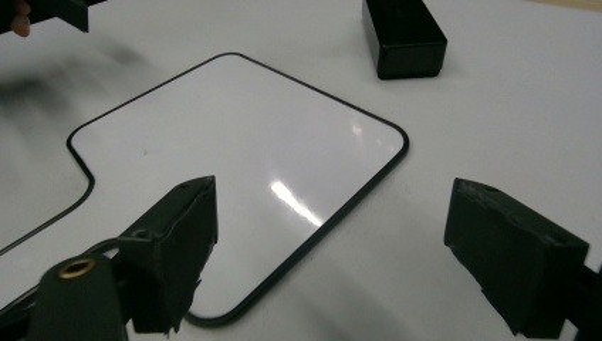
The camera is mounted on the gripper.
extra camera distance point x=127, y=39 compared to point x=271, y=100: 122 mm.
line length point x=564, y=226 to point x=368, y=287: 101 mm.
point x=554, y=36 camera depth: 264 mm.
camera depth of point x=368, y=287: 139 mm.
